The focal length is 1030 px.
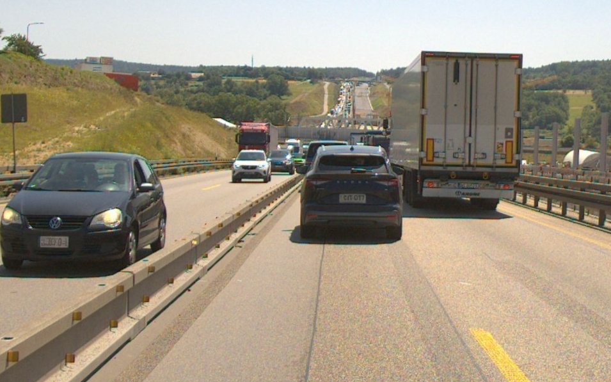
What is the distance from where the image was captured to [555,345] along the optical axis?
8366mm

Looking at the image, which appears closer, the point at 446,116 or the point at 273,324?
the point at 273,324

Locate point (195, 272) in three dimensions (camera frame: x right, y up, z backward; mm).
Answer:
(-1269, -904, -12132)

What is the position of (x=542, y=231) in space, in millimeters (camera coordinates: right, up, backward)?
(4723, -784, -20359)

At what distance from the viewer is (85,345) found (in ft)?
23.5

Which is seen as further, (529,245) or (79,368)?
(529,245)

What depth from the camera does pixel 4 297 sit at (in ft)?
35.8

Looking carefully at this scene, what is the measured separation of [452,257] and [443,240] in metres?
2.81

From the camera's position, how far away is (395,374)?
23.7 feet

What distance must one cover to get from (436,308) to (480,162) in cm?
1601

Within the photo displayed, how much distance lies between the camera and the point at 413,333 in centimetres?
888

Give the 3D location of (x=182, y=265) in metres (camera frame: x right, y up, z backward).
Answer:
(-1.35, -0.78, -11.51)

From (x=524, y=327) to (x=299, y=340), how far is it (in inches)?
82.5

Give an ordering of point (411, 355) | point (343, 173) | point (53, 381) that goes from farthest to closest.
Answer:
point (343, 173) → point (411, 355) → point (53, 381)

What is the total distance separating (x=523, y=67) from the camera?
2567cm

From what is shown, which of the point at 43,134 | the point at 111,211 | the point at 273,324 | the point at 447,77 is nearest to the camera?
the point at 273,324

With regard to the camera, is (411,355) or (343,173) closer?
(411,355)

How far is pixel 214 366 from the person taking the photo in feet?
24.4

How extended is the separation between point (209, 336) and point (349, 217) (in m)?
8.65

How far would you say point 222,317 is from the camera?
31.8ft

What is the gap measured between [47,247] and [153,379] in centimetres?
685

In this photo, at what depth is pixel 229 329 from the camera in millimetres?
9012

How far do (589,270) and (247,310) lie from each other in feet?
18.8
